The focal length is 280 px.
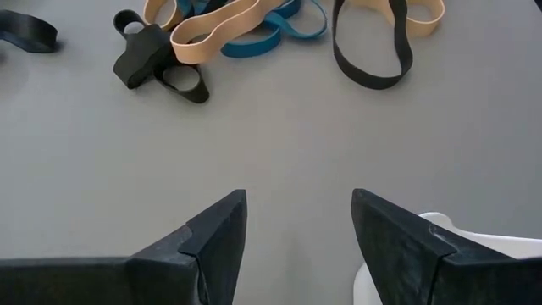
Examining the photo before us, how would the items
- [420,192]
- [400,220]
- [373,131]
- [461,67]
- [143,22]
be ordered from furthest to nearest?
[143,22], [461,67], [373,131], [420,192], [400,220]

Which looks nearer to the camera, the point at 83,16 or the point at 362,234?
the point at 362,234

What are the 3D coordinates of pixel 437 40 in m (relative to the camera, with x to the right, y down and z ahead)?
(0.147, -0.103, 0.244)

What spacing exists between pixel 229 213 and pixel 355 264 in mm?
120

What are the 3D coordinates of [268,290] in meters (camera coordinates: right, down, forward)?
(-0.003, 0.082, 0.165)

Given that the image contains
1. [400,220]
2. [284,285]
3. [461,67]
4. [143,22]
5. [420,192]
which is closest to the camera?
[400,220]

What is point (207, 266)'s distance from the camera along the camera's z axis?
6.3 cm

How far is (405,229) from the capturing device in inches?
2.78

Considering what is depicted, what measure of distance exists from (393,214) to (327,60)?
18.7 centimetres

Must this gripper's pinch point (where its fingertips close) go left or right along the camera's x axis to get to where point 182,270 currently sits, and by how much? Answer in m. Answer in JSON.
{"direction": "left", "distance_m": 0.027}

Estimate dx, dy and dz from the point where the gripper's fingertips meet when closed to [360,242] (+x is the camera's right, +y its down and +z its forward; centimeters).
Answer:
(2.1, 1.2, -1.2)

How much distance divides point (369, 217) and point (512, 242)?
143mm

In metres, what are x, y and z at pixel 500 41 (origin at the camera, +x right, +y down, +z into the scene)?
(0.202, -0.102, 0.242)

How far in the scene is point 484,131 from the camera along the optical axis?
20.5 cm

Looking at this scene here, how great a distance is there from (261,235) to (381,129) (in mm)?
119

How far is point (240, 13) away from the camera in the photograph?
0.720ft

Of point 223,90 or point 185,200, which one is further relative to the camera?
point 223,90

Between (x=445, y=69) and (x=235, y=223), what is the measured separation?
23.4cm

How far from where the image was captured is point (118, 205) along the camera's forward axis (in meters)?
0.189

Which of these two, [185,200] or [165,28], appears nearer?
[185,200]

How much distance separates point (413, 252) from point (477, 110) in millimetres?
202

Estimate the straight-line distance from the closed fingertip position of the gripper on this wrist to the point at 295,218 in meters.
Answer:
0.077

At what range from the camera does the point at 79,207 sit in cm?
18.8

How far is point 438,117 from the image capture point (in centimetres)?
21.1

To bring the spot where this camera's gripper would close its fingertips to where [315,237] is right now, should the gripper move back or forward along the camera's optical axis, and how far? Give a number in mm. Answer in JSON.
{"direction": "forward", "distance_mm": 67}

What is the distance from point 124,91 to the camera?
0.229 meters

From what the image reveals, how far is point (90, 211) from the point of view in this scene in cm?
18.7
